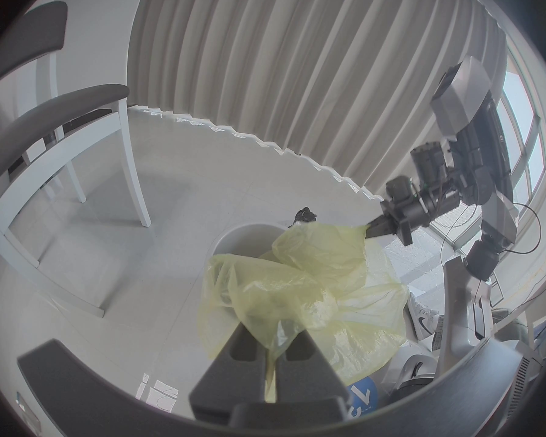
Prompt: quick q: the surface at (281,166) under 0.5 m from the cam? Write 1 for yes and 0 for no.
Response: 0

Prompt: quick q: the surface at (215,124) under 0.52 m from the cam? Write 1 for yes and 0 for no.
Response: 0

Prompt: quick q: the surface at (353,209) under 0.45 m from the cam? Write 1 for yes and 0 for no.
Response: 0

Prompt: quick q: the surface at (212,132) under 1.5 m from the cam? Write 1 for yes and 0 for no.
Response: 1

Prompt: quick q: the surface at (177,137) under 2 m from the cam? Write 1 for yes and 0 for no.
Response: 1

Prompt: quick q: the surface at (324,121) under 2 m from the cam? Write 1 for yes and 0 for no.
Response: 1

